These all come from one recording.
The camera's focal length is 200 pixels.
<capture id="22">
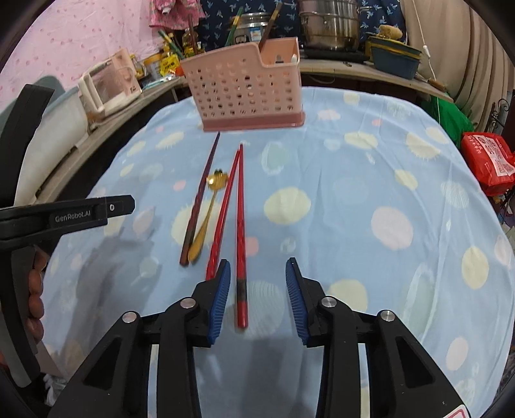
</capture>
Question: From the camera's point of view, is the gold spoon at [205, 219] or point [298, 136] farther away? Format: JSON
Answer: {"result": "point [298, 136]"}

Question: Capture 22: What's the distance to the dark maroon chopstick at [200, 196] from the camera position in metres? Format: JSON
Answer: {"result_m": 0.228}

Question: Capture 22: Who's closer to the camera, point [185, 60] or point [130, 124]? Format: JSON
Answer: {"result": "point [185, 60]"}

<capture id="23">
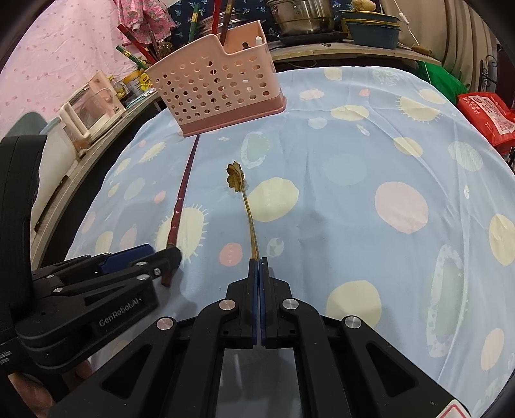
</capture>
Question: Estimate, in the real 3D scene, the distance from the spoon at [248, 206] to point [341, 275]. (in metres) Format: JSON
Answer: {"result_m": 0.096}

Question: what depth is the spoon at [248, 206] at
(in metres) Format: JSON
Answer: {"result_m": 0.172}

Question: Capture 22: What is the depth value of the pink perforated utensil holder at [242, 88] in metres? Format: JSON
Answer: {"result_m": 0.258}

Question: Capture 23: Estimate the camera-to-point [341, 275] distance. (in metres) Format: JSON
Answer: {"result_m": 0.113}

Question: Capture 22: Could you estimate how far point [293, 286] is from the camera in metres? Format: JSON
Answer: {"result_m": 0.099}

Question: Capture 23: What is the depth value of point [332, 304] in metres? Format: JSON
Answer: {"result_m": 0.105}

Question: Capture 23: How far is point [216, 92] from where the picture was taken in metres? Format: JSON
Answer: {"result_m": 0.244}

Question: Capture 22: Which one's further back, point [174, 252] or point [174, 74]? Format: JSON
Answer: {"result": "point [174, 74]"}

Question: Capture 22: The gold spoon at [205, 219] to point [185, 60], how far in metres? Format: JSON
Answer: {"result_m": 0.258}

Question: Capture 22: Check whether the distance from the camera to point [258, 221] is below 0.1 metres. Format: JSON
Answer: {"result": false}

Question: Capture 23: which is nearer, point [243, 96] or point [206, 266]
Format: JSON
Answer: {"result": "point [206, 266]"}

